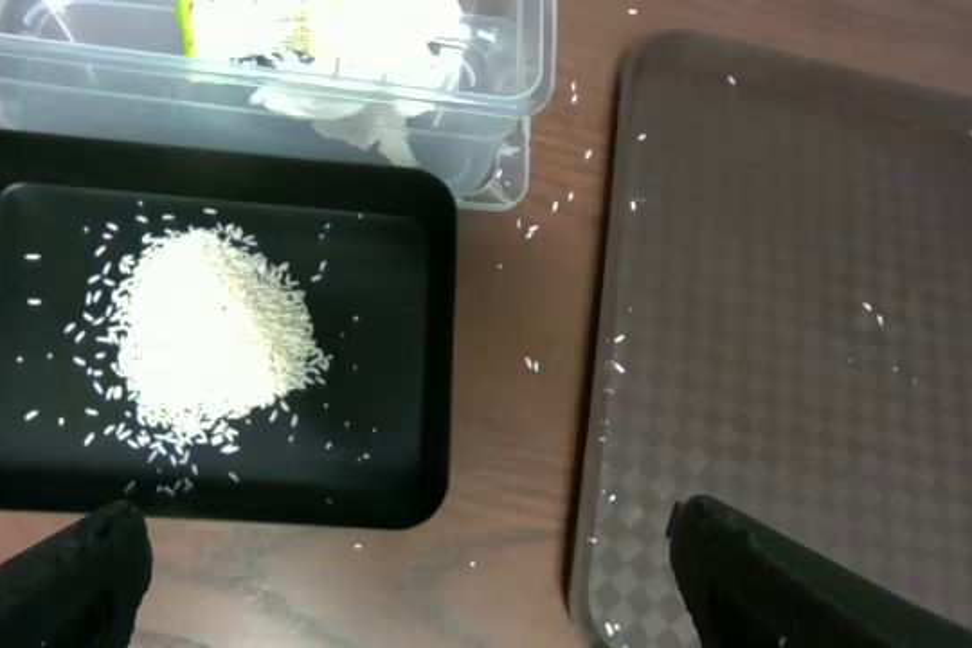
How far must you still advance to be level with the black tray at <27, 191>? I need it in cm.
Approximately 25.7 cm.
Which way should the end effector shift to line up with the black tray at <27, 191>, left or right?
Left.
